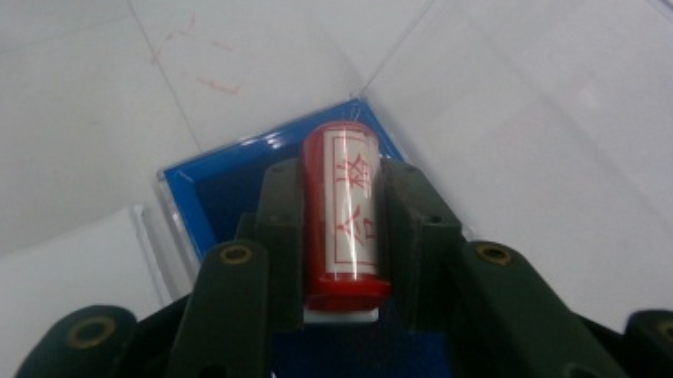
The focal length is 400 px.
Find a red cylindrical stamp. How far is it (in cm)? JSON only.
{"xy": [346, 284], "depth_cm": 7.9}
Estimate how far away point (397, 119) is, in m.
0.179
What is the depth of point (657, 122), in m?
0.193
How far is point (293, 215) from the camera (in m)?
0.078
